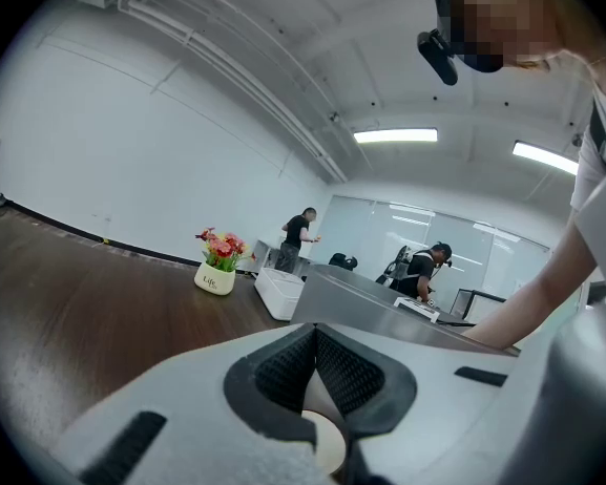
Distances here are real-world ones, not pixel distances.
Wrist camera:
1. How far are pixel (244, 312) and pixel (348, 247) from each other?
2.81 meters
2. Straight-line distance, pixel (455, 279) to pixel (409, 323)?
2.70 meters
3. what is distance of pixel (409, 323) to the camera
0.12 meters
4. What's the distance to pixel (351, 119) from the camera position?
2.47 meters
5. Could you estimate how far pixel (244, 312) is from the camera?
0.43 meters
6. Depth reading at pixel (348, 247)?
3.03 meters
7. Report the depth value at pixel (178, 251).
2.06 meters
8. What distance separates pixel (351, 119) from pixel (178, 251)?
3.72 meters
